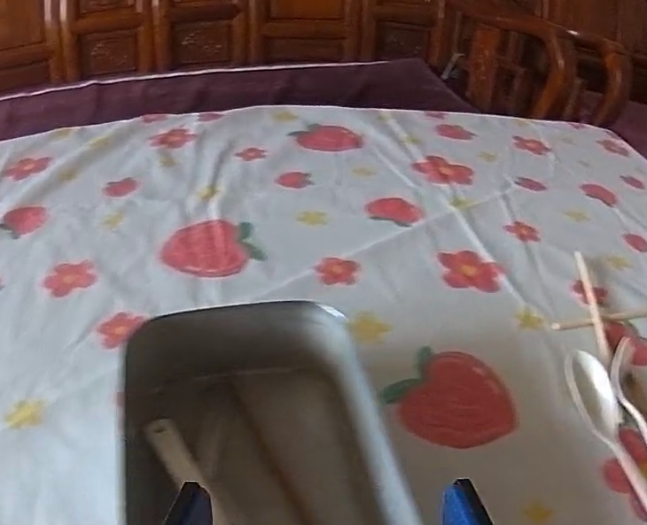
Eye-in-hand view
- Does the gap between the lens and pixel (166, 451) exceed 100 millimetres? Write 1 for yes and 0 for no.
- 1
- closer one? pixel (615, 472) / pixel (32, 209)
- Of pixel (615, 472) and pixel (32, 209), the shallower in depth is pixel (615, 472).
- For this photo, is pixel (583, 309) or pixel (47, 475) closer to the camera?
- For pixel (583, 309) versus pixel (47, 475), closer to the camera is pixel (47, 475).
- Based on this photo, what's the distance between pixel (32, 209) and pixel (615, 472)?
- The distance from pixel (32, 209) to pixel (615, 472) is 537 millimetres.
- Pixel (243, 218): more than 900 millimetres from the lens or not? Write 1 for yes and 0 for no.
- 0
